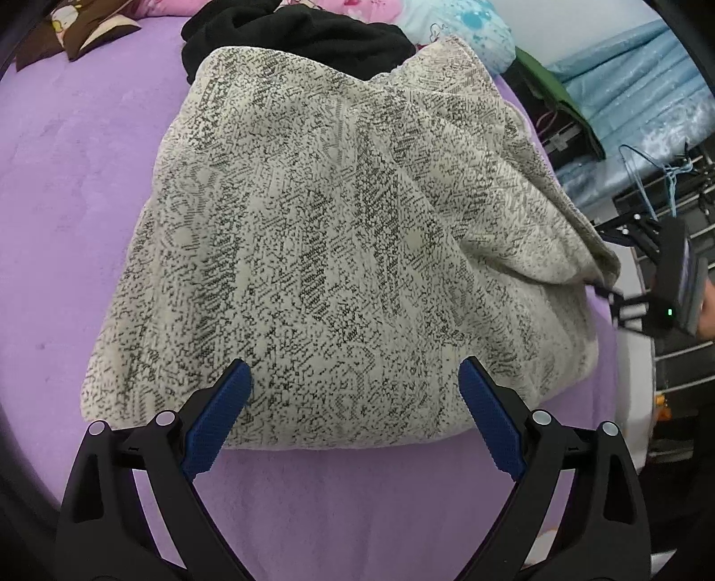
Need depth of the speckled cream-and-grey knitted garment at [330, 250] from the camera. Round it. The distance between the lens and the speckled cream-and-grey knitted garment at [330, 250] is 15 centimetres.
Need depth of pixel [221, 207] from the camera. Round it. The distance between the lens and pixel [221, 207] is 14 centimetres.
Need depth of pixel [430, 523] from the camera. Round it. The distance between the lens and pixel [430, 523] is 18 centimetres.
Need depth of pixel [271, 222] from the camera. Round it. The distance between the lens and pixel [271, 222] is 14 centimetres.
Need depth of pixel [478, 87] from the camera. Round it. The distance between the lens and pixel [478, 87] is 17 centimetres.
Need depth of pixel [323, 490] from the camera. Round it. The distance between the lens and pixel [323, 490] is 16 centimetres.
